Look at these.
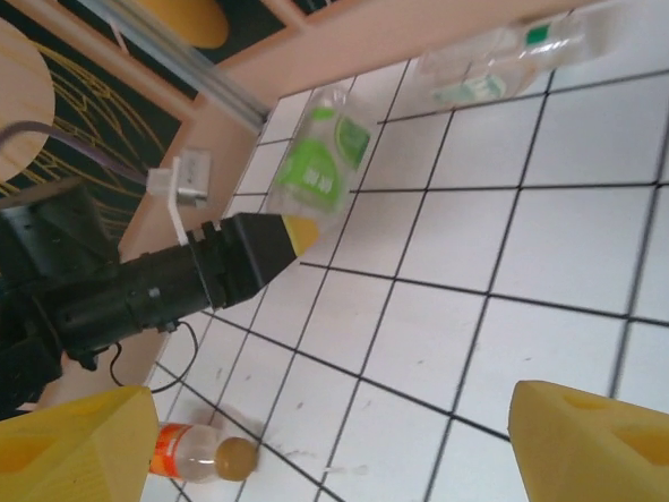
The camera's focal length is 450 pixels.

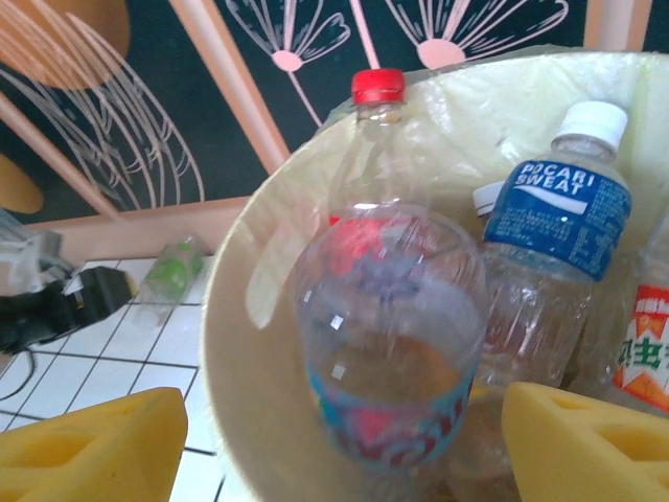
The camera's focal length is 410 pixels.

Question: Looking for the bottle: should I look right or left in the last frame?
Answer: right

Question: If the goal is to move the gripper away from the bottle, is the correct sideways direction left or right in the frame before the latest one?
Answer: right

